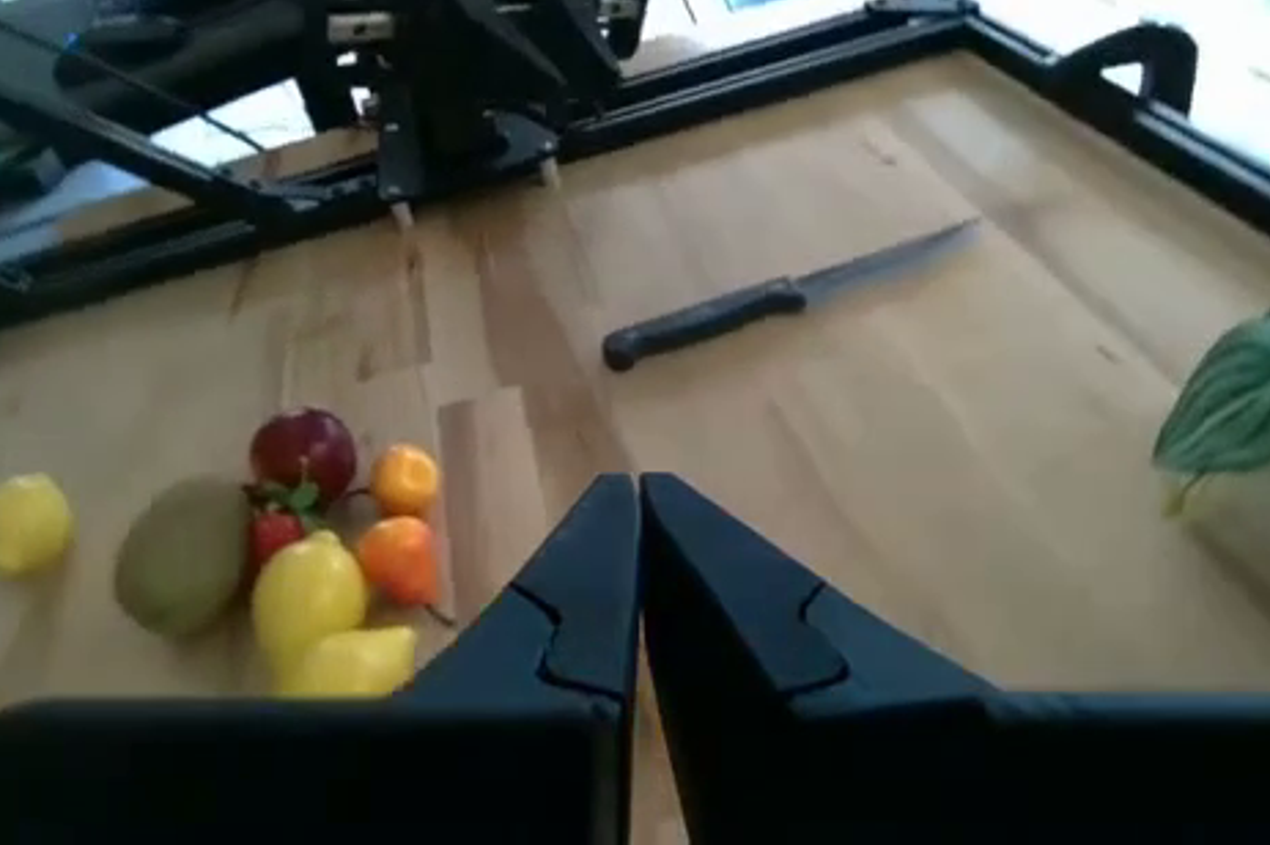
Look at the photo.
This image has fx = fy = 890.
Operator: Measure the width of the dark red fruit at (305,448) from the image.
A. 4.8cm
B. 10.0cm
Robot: A. 4.8cm
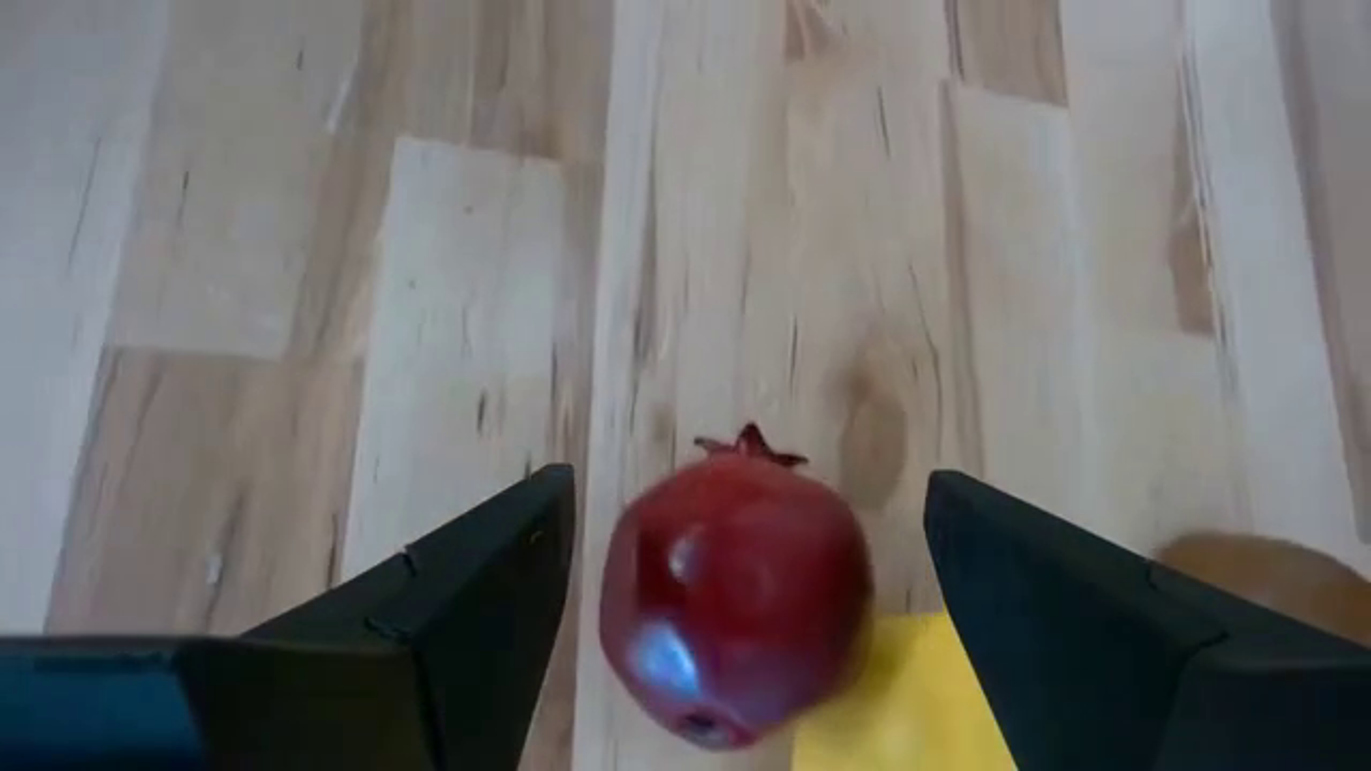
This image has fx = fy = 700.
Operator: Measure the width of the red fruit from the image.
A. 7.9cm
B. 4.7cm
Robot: B. 4.7cm
